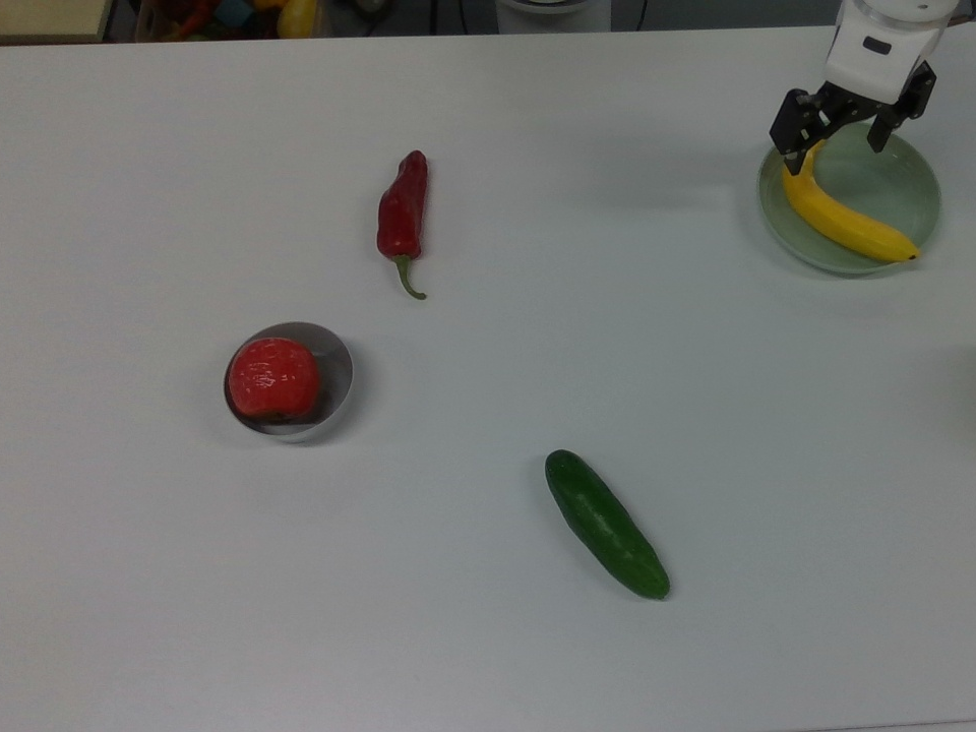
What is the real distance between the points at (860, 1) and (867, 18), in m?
0.01
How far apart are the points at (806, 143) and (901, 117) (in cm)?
10.7
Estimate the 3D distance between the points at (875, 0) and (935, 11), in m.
0.05
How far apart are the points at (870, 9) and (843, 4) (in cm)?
2.6
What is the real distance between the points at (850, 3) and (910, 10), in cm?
4.8
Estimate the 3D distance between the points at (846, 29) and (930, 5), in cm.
6.4
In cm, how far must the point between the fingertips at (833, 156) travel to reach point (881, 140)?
4.9
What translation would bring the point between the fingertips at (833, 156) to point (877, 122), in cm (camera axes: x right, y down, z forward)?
4.1, -3.0, -1.5
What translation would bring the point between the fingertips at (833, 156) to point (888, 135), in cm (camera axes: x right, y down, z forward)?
5.0, -1.6, -1.7
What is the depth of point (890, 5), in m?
0.70
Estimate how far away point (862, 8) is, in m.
0.72
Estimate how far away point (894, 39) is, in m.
0.71
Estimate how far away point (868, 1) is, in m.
0.71
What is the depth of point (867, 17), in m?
0.71
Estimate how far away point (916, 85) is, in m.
0.84
